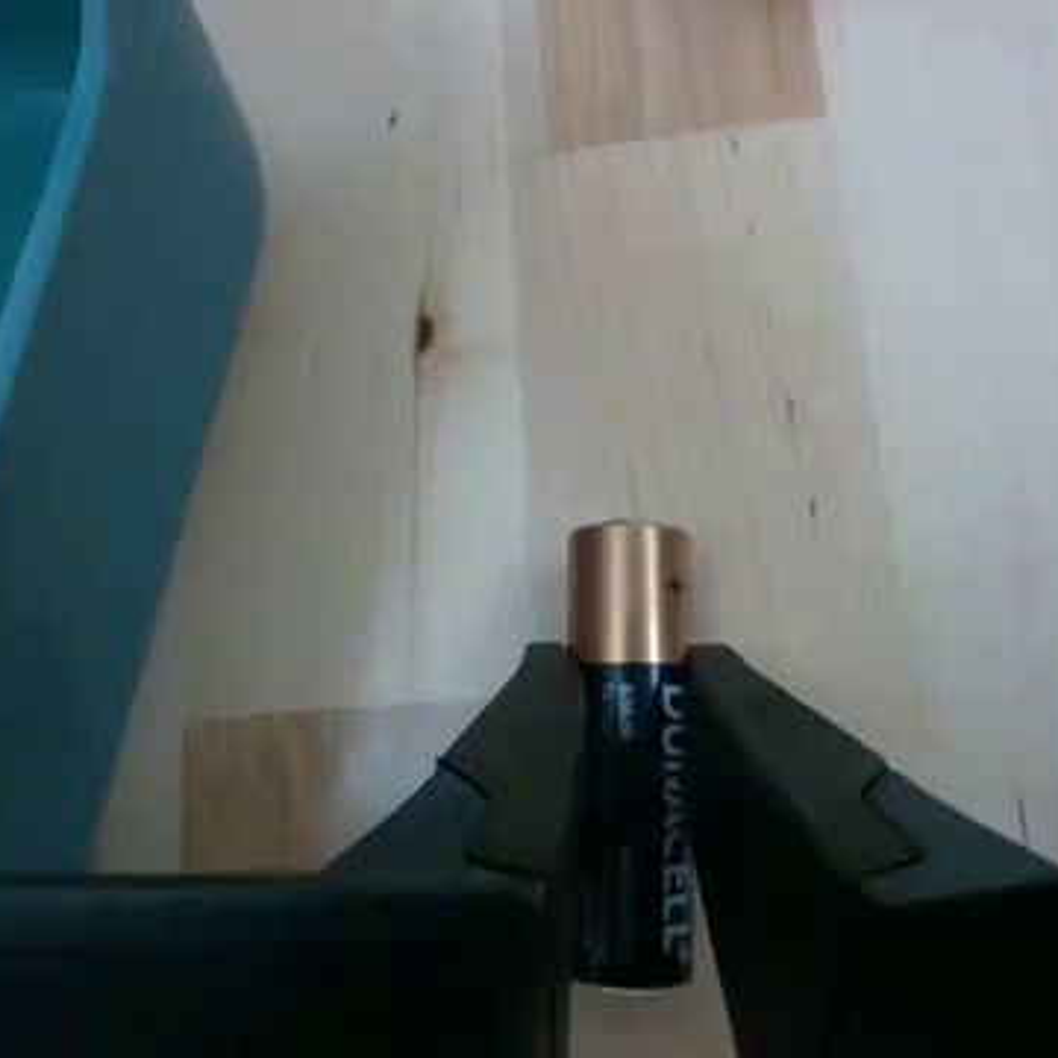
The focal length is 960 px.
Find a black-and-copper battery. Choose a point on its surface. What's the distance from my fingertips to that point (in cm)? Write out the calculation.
Where the fingertips would meet: pixel (629, 704), depth ≈ 11.0 cm
Black-and-copper battery: pixel (627, 553), depth ≈ 10.5 cm
Ahead = object depth - fingertip depth = 10.5 - 11.0 = -0.5 cm
Right of the fingertips ≈ -0.1 cm
Down from the fingertips ≈ -1.7 cm
Total distance = sqrt(ahead^2 + right^2 + down^2) = sqrt((-0.5)^2 + (-0.1)^2 + (-1.7)^2) = 1.8 cm
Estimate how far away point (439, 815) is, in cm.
6.7
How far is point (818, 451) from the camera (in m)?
0.12
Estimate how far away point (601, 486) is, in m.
0.12
